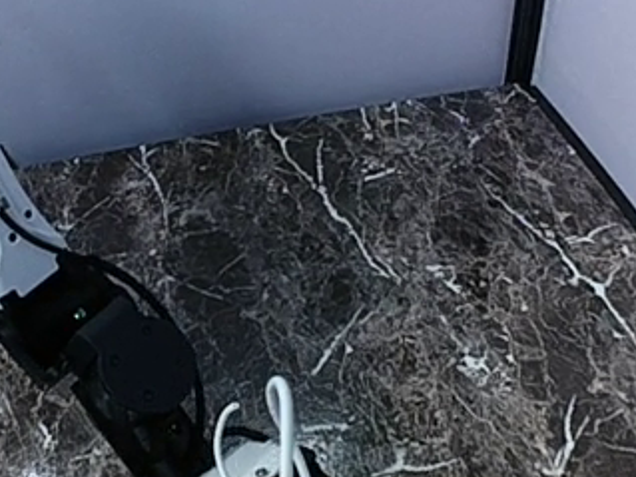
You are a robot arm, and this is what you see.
1. Checking: how far is the spot at 383,308 from my camera right now? Use m.
0.635
2. Checking: how far is the spot at 192,20 from my camera right now? Use m.
0.773
3. Checking: how far is the spot at 206,294 from my camera right now? Use m.
0.652
4. Checking: how far is the spot at 403,288 from my camera right now? Use m.
0.651
